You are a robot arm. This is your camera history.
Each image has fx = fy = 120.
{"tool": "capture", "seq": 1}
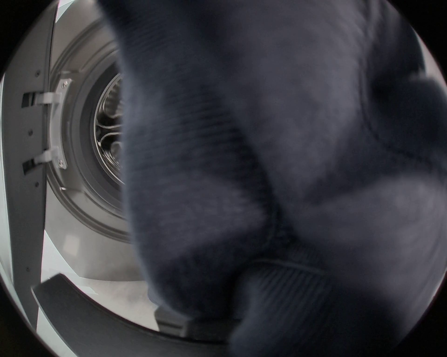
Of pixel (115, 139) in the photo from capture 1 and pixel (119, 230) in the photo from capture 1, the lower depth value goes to pixel (119, 230) in the photo from capture 1.
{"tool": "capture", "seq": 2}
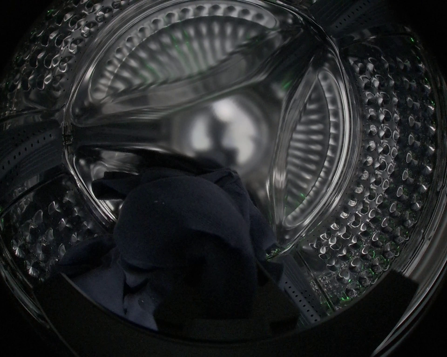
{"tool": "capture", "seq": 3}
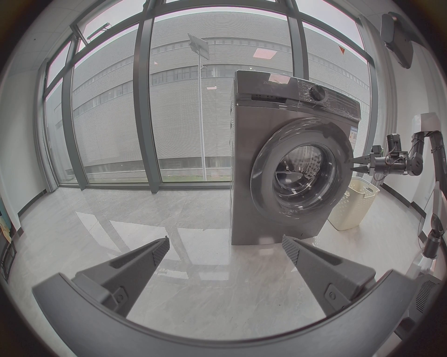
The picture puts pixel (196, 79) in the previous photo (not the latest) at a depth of 88 mm.
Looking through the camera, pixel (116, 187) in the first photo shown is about 193 mm away.
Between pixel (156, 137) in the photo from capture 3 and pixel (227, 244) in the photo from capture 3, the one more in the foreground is pixel (227, 244) in the photo from capture 3.
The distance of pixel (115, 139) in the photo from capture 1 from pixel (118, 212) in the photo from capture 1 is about 320 mm.
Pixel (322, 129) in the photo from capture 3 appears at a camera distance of 365 mm.
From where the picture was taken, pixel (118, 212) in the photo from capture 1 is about 171 mm away.
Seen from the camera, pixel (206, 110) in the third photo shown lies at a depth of 1005 mm.
